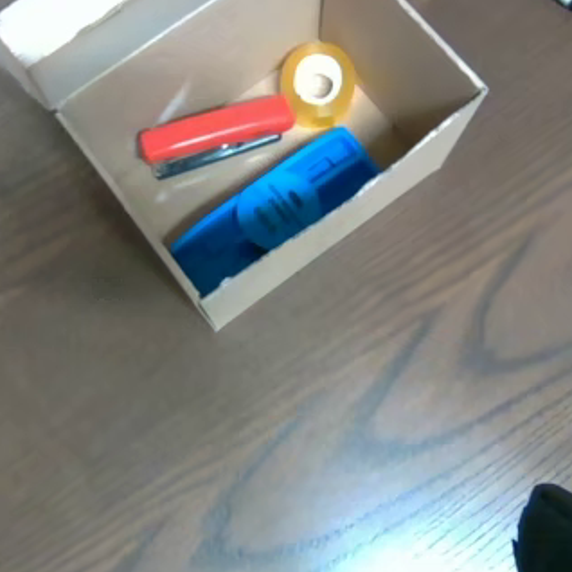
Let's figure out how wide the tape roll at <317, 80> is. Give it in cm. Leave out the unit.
5.0
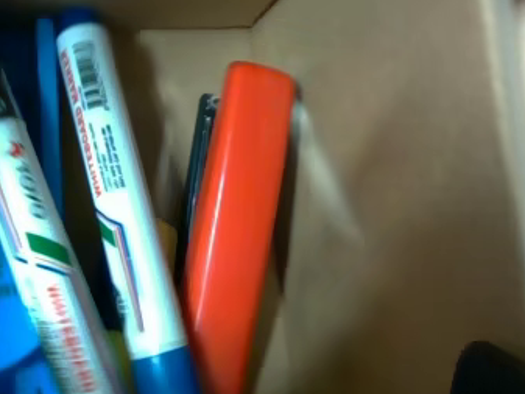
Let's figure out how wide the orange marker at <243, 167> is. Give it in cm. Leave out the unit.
2.2
